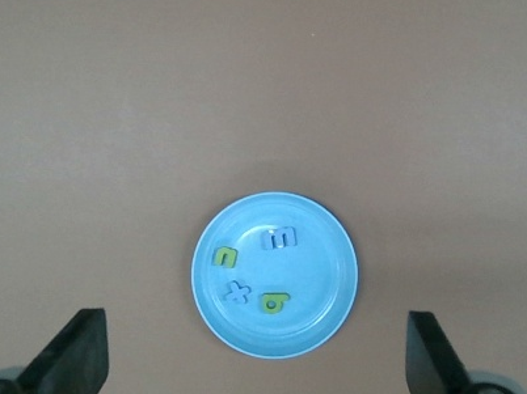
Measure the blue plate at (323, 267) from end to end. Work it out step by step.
Physical size: about 19.9 cm
Opposite edges: (275, 193), (275, 359)
Apparent size = 359 - 193 = 166 px
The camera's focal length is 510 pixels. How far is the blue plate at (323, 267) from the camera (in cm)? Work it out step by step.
Distance from the camera = focal length * physical size / apparent size = 510 * 19.9 / 166 = 61.1 cm
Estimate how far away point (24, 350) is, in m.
0.621
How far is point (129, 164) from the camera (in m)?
0.640
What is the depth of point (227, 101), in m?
0.649
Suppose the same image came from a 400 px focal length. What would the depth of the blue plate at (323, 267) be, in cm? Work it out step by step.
Distance from the camera = focal length * physical size / apparent size = 400 * 19.9 / 166 = 48.0 cm
